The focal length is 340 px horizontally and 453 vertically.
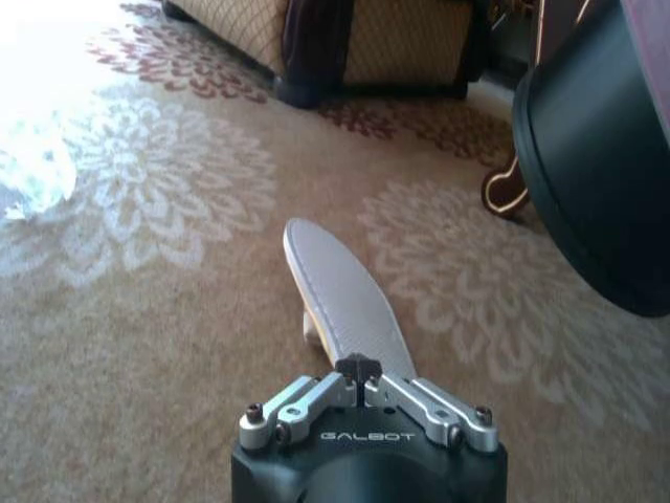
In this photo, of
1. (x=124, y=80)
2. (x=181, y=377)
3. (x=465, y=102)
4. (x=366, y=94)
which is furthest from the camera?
(x=465, y=102)

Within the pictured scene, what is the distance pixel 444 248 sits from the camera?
1.658 ft

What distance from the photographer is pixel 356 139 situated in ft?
2.460

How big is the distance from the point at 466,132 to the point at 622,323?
64.2 centimetres

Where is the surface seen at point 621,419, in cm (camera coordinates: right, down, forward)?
(28.7, 12.5, 34.4)

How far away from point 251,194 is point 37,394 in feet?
0.999

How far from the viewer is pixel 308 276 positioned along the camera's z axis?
0.323m

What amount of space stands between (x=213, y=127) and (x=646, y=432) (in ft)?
2.256

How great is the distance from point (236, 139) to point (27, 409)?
1.480 feet

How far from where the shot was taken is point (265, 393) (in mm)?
279

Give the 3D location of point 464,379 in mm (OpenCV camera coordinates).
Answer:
(123, 92, 334)

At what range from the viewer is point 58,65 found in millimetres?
667

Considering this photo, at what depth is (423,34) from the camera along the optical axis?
1032mm

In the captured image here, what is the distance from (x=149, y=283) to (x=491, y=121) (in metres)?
1.169

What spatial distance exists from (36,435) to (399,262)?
1.220 ft

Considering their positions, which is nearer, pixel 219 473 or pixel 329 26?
pixel 219 473

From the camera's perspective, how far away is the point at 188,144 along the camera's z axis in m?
0.561

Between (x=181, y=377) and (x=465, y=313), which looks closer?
(x=181, y=377)

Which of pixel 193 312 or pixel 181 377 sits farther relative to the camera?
pixel 193 312

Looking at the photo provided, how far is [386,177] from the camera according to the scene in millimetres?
646

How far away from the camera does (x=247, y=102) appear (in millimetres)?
765

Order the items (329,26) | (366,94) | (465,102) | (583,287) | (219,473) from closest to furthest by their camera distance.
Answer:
1. (219,473)
2. (583,287)
3. (329,26)
4. (366,94)
5. (465,102)

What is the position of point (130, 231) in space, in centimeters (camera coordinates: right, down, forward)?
(-23.6, -2.1, 38.1)
